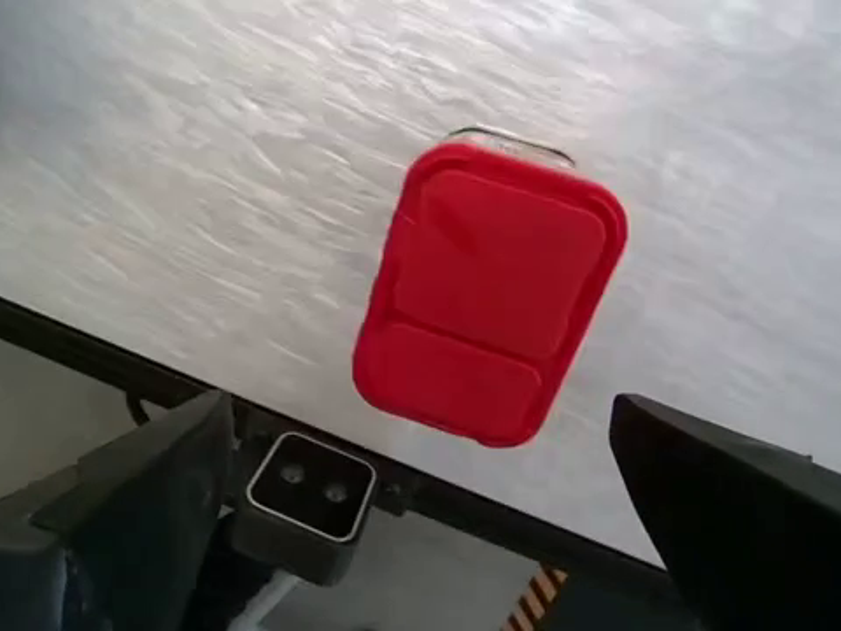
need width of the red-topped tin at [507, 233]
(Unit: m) 0.047m
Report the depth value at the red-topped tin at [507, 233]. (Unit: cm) 11.8cm
